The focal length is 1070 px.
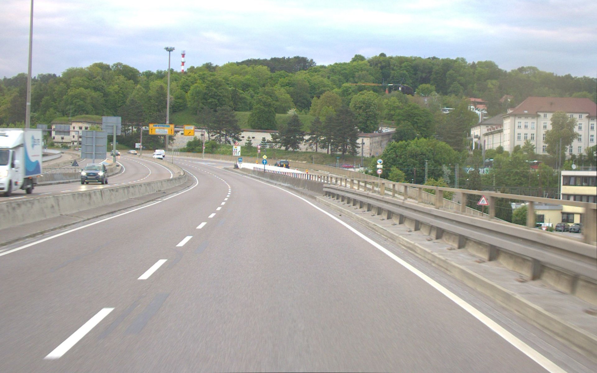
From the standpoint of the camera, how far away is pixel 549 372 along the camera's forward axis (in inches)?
316

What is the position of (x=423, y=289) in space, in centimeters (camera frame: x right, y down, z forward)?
(160, 135, 1349)

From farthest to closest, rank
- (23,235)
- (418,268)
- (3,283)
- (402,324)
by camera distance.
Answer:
(23,235)
(418,268)
(3,283)
(402,324)

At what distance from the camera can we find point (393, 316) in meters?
11.0

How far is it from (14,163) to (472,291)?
121 feet

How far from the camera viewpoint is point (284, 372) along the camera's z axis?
8058 millimetres

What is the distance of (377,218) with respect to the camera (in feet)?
93.6

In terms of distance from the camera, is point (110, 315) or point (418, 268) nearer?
point (110, 315)

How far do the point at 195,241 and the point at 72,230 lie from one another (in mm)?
4472

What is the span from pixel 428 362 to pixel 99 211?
2580cm

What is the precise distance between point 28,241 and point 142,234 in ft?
11.0

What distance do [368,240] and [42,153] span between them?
3057 centimetres

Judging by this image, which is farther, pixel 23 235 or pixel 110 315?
pixel 23 235

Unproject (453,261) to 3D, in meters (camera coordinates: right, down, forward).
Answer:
(2.29, 1.15, 15.60)

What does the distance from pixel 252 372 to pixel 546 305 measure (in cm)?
392

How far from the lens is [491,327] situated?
33.9 ft

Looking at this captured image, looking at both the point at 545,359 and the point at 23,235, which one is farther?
the point at 23,235

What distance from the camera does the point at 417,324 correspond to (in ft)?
34.8

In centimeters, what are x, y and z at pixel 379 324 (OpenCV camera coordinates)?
(81, 138, 1045)

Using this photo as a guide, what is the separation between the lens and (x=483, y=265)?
587 inches

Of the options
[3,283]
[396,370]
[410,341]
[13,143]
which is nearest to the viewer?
[396,370]

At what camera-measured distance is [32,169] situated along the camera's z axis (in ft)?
160

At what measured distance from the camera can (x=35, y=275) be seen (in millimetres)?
15002
